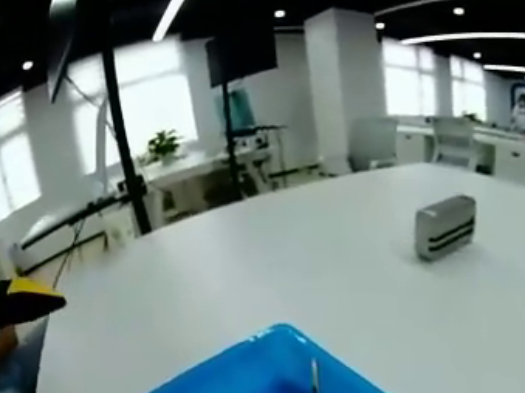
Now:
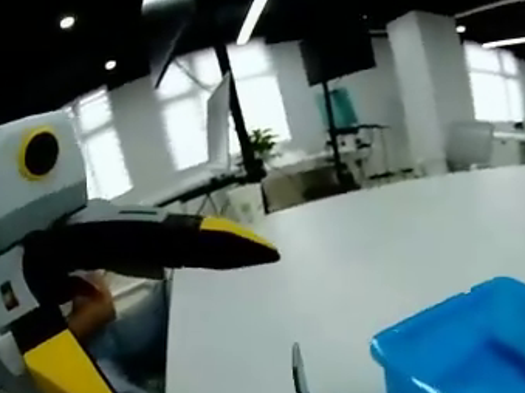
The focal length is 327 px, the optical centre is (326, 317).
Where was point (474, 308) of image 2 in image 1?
[256, 356]
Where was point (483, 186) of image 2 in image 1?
[357, 192]
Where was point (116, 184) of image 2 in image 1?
[26, 193]
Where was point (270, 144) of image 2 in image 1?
[174, 146]
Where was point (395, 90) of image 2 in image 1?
[306, 87]
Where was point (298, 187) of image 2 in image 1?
[199, 190]
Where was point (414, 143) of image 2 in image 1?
[321, 139]
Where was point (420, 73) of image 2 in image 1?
[331, 70]
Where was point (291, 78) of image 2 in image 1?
[199, 77]
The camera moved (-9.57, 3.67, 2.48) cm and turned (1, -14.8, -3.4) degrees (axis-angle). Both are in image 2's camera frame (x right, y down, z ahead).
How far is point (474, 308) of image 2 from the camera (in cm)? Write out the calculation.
Same point in image 1: (256, 356)
Lens distortion: too large to triangulate
Depth ≈ 20.3 cm
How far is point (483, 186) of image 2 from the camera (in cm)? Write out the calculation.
Same point in image 1: (357, 192)
Lens distortion: too large to triangulate
Depth ≈ 65.5 cm
